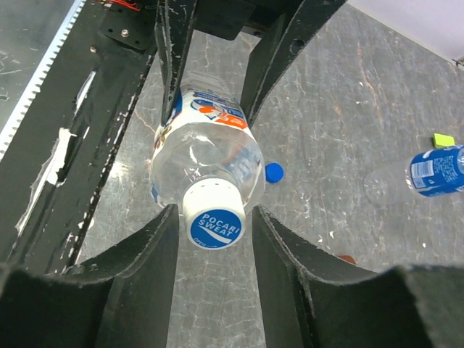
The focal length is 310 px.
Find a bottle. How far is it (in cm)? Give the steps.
Location: (445, 170)
Endpoints: (439, 149), (447, 193)
Span in pixels = √((447 - 439)² + (193 - 149)²) = 45 px
Real span ≈ 6.1 cm
Distance = focal length × real span / span in pixels = 310 × 6.1 / 45 = 42.0 cm
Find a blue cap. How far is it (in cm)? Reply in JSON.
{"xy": [275, 172], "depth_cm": 47.8}
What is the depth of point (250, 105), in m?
0.21
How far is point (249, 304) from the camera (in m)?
0.42
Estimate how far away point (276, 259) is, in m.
0.08
